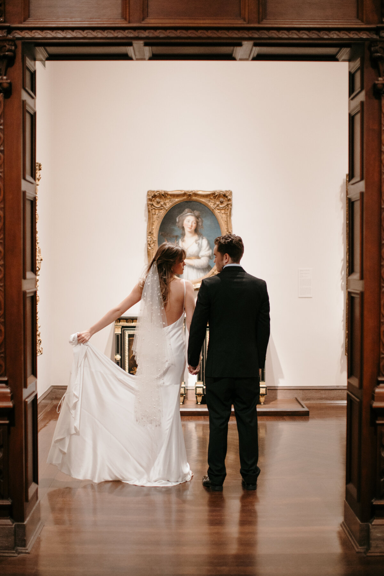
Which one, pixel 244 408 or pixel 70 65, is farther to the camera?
pixel 70 65

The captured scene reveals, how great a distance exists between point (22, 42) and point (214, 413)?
3.03m

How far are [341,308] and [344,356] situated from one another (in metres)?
0.68

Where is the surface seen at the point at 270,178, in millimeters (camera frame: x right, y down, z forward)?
(1092, -1519, 7199)

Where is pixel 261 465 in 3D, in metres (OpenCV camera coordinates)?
(0.66, 1.68, 4.90)

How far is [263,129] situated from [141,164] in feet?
5.74

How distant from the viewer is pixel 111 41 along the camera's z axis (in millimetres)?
3277

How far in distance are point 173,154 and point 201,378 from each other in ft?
10.1

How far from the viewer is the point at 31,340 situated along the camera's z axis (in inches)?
139

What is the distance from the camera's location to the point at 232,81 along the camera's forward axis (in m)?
7.17

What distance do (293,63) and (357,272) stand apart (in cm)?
478

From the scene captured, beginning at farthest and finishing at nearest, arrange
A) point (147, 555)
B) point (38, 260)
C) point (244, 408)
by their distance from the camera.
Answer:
point (38, 260) → point (244, 408) → point (147, 555)

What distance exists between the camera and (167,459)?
4.41m

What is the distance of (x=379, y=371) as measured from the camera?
3.32 metres

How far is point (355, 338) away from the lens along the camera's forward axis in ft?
11.4

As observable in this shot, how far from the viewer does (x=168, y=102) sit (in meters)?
7.18

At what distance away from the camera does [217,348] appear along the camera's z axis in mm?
4180

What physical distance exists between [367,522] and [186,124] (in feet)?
18.1

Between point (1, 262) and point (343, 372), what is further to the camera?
point (343, 372)

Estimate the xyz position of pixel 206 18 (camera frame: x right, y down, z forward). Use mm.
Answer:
(90, -1703, 3268)

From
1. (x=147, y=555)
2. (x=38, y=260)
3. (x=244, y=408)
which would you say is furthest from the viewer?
(x=38, y=260)

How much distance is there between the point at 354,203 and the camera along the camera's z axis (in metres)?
3.53

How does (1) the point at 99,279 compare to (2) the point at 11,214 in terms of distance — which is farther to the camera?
(1) the point at 99,279
